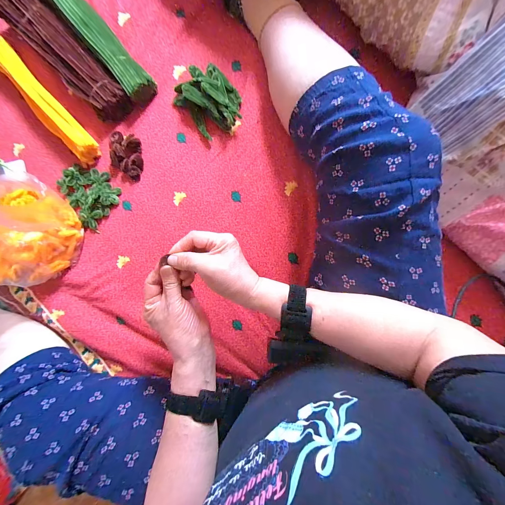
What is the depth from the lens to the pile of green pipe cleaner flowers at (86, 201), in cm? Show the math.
Edges: (73, 165), (108, 216)
Actual size across the line of sight ≈ 11.8 cm
Size in the image = sqrt((108 - 73)^2 + (216 - 165)^2) = 62 px
Focal length ≈ 240 px
Distance from the camera = focal length * actual size / size in the image = 240 * 11.8 / 62 = 45.7 cm
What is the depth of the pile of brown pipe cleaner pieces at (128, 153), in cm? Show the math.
Edges: (129, 134), (135, 182)
Actual size across the line of sight ≈ 9.0 cm
Size in the image = sqrt((135 - 129)^2 + (182 - 134)^2) = 48 px
Distance from the camera = focal length * actual size / size in the image = 240 * 9.0 / 48 = 45.0 cm
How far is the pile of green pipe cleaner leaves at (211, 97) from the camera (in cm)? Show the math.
Edges: (188, 68), (239, 123)
Actual size across the line of sight ≈ 13.5 cm
Size in the image = sqrt((239 - 188)^2 + (123 - 68)^2) = 75 px
Distance from the camera = focal length * actual size / size in the image = 240 * 13.5 / 75 = 43.2 cm
